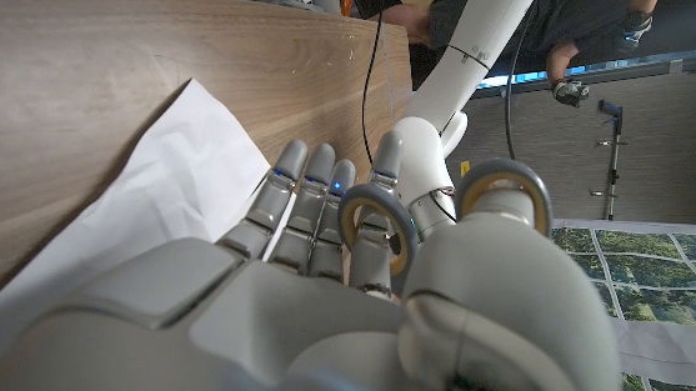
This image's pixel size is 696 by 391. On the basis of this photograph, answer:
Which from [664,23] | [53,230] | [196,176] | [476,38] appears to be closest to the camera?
[53,230]

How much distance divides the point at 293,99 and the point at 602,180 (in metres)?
2.078

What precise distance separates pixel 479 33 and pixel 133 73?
357 mm

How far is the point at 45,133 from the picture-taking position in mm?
170

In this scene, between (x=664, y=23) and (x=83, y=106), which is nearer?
(x=83, y=106)

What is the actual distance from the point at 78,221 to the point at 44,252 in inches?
0.78

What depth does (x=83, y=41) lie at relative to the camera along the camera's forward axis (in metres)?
0.187

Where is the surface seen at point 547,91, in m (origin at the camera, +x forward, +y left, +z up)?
(1.603, -1.204, 0.573)

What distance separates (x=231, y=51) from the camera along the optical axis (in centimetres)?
28.1

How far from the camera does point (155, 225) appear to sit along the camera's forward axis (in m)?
0.211

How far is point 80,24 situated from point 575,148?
2144 mm

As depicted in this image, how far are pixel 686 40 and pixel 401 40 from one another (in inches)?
57.28

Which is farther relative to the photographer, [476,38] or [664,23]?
[664,23]

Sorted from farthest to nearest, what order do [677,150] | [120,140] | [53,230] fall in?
[677,150]
[120,140]
[53,230]

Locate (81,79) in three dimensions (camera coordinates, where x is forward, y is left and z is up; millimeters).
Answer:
(185, 158, 64)

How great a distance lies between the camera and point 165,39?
229 millimetres

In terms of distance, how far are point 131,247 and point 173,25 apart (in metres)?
0.158

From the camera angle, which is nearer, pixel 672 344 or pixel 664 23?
pixel 672 344

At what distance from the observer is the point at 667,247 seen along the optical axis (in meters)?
0.743

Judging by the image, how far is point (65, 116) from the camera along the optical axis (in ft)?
0.584

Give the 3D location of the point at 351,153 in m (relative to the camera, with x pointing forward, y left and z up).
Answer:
(0.497, -0.009, 0.068)

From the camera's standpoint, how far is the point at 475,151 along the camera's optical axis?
1.980 m

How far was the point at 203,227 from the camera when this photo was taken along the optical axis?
0.244 meters
